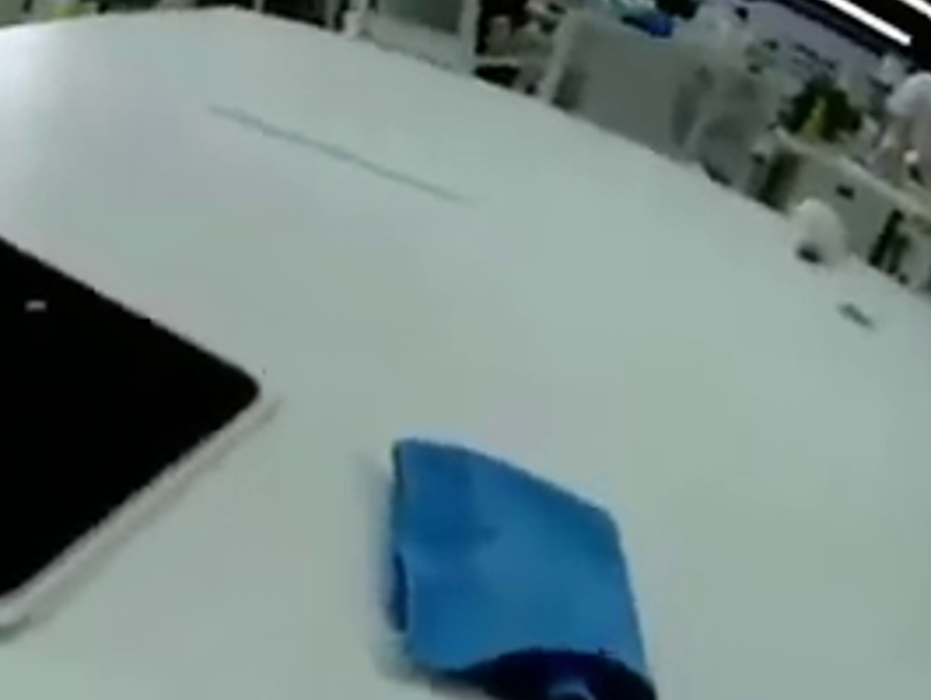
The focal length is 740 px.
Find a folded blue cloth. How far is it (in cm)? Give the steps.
Pixel: (516, 582)
Endpoints: (386, 544), (642, 630)
Size in pixels = √((642 - 386)² + (630 - 544)²) = 270 px
True size ≈ 9.1 cm
Distance from the camera = focal length × true size / size in pixels = 740 × 9.1 / 270 = 24.9 cm
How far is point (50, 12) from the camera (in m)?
3.216
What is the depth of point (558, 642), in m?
0.217
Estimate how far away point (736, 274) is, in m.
0.665
